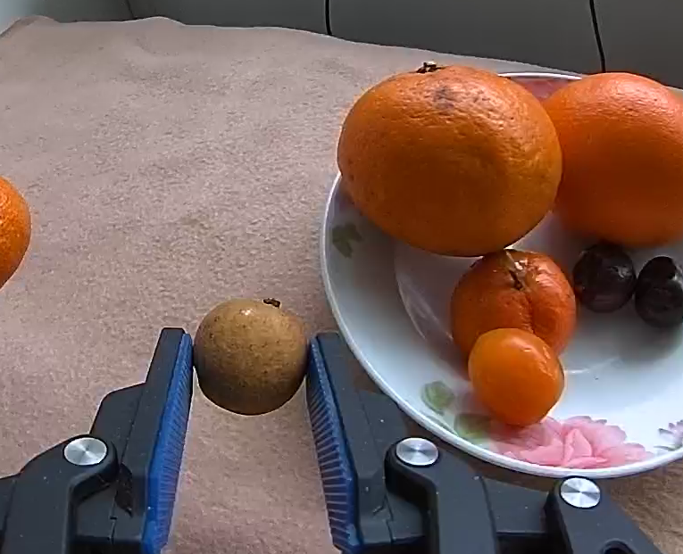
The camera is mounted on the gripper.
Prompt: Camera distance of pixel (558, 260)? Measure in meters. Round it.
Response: Roughly 0.20 m from the viewpoint.

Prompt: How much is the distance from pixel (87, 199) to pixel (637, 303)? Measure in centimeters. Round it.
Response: Around 25 cm, point to point.

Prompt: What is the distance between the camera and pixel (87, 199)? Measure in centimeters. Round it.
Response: Maybe 25 cm.

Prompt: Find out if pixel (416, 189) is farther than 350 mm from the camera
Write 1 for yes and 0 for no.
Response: 0

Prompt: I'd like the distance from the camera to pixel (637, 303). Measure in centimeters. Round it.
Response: Around 17 cm.

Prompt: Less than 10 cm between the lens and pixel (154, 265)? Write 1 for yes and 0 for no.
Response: 0

